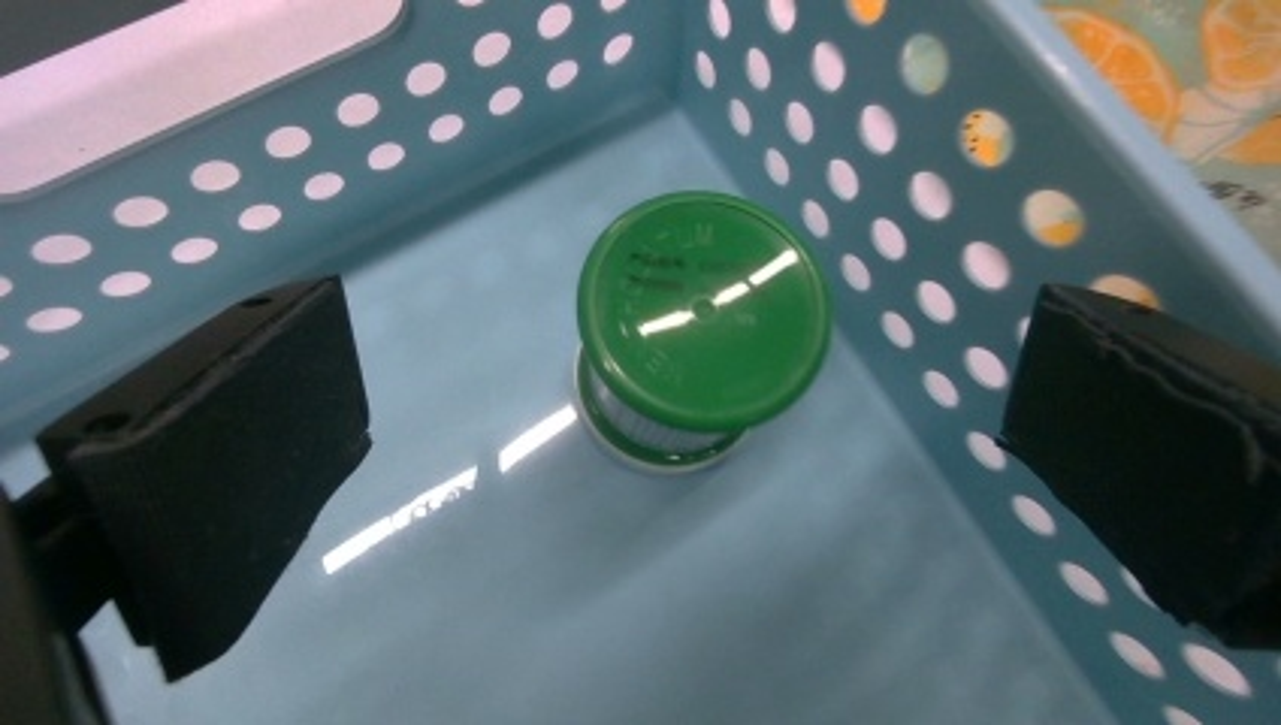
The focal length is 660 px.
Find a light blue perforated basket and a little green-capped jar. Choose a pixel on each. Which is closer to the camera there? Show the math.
Light blue perforated basket: pixel (907, 303), depth ~ 13.1 cm
Little green-capped jar: pixel (696, 342), depth ~ 10.0 cm
Compare the depths: 10.0 < 13.1
Answer: little green-capped jar
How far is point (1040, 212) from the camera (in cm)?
9.5
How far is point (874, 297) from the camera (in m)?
0.140
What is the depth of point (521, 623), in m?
0.139
